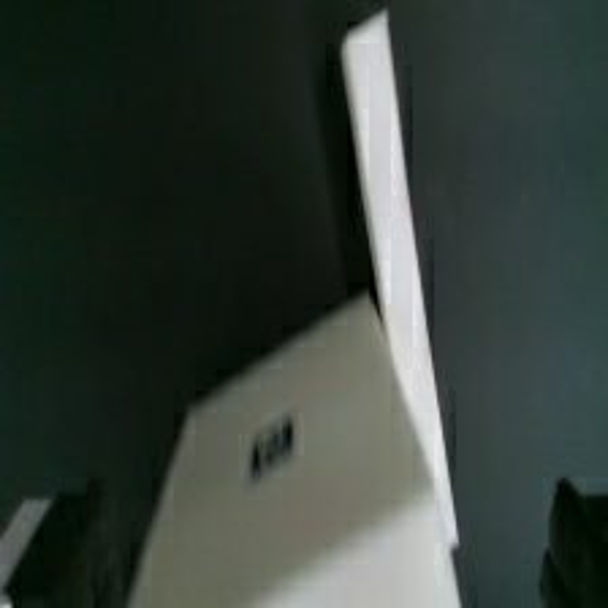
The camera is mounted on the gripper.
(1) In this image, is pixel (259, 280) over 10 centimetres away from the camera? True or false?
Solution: true
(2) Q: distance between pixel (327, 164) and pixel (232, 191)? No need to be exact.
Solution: I get 6 centimetres.
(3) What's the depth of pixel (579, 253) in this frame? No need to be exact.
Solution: Approximately 27 centimetres.
